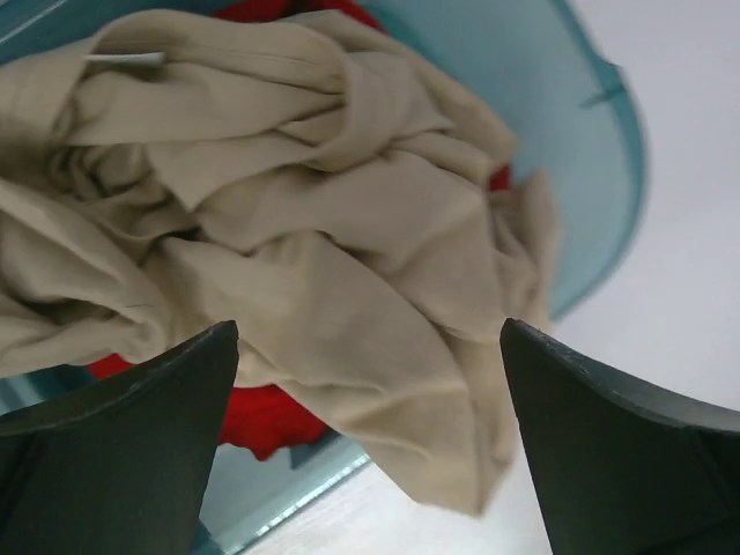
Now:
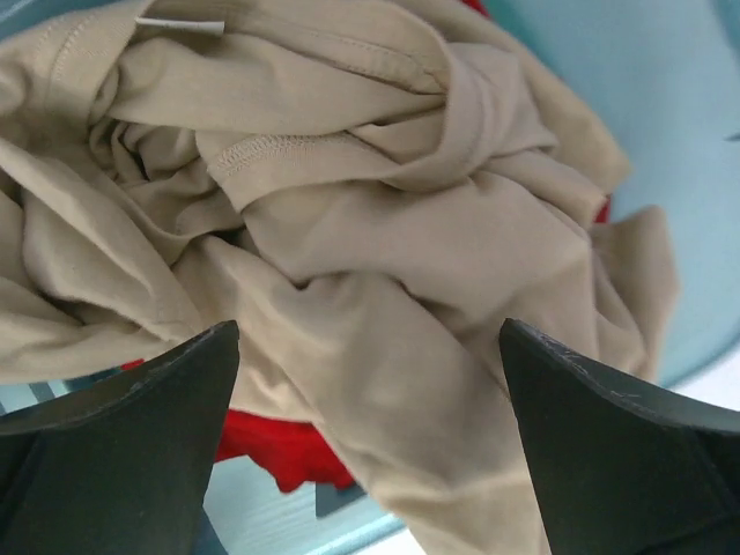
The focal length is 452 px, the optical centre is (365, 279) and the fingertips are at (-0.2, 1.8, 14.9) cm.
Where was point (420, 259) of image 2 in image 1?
[344, 218]
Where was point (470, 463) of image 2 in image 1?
[402, 370]
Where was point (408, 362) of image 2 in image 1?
[347, 301]
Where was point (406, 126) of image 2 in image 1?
[321, 119]
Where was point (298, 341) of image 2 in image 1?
[253, 305]
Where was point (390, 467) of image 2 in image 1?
[342, 390]
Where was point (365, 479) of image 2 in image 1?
[325, 412]
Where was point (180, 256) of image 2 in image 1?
[145, 256]
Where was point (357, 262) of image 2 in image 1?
[293, 227]
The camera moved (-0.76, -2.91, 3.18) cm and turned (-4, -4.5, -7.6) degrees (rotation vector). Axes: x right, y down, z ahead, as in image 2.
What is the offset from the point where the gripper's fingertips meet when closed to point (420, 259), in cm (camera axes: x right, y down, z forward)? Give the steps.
Same point in image 1: (344, 218)
Lens distortion: small
With the camera's turn undone = (344, 218) rotated by (4, 4.5, 7.6) degrees = (390, 186)
Disparity in y = 186 - 259 = -73 px
Pixels from centre = 186 - 279 = -93 px
Depth = (focal length * move down - pixels from centre * move ahead) / disparity = (452 * (-2.91) - (-93) * 3.18) / (-73) = (-1315.32 - (-295.74)) / (-73) = -1019.58 / (-73) = 14.0 cm
Right of the camera = (x - centre x) * depth / focal length = (420 - 365) * 14.0 / 452 = 1.7 cm
Down from the camera = (y - centre y) * depth / focal length = (259 - 279) * 14.0 / 452 = -0.6 cm
Offset = (right, down, depth) - fingertips = (1.7, -0.6, 14.0) - (-0.2, 1.8, 14.9) = (1.9, -2.4, -0.9) cm
Between the fingers? no
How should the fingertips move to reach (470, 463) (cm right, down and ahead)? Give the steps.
Same point in image 1: (402, 370)
Lens distortion: small
With the camera's turn undone = (402, 370) rotated by (4, 4.5, 7.6) degrees = (427, 345)
Disparity in y = 345 - 463 = -118 px
Pixels from centre = 345 - 279 = 66 px
Depth = (focal length * move down - pixels from centre * move ahead) / disparity = (452 * (-2.91) - 66 * 3.18) / (-118) = (-1315.32 - 209.88) / (-118) = -1525.2 / (-118) = 12.9 cm
Right of the camera = (x - centre x) * depth / focal length = (470 - 365) * 12.9 / 452 = 3.0 cm
Down from the camera = (y - centre y) * depth / focal length = (463 - 279) * 12.9 / 452 = 5.3 cm
Offset = (right, down, depth) - fingertips = (3.0, 5.3, 12.9) - (-0.2, 1.8, 14.9) = (3.2, 3.5, -2.0) cm
Between the fingers? maybe
